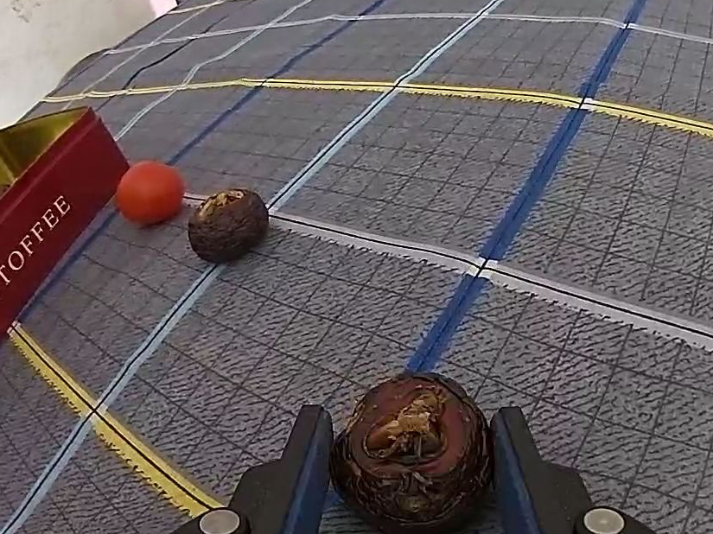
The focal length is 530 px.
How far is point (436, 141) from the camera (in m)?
0.234
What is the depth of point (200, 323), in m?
0.189
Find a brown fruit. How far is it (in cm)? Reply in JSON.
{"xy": [411, 455], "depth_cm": 10.7}
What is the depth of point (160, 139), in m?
0.315
